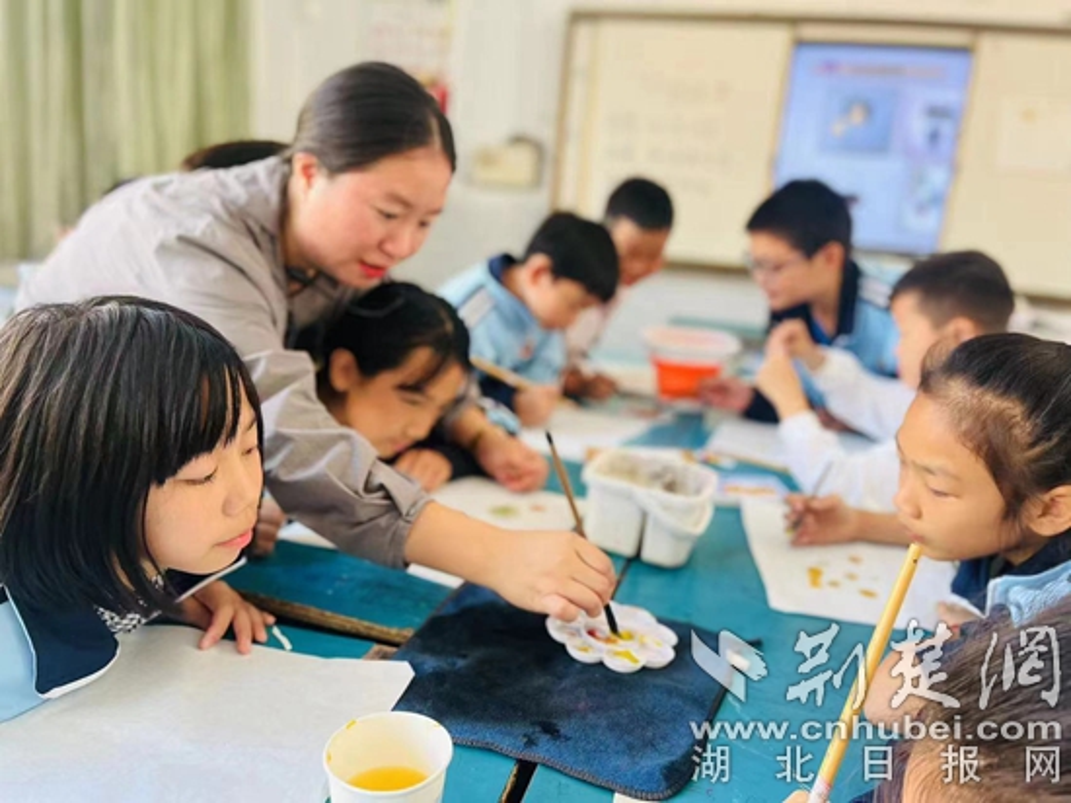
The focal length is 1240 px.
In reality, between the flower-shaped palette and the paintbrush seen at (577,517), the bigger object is the paintbrush.
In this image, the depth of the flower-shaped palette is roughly 1.3 m.
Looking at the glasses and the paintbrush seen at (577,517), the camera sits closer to the paintbrush.
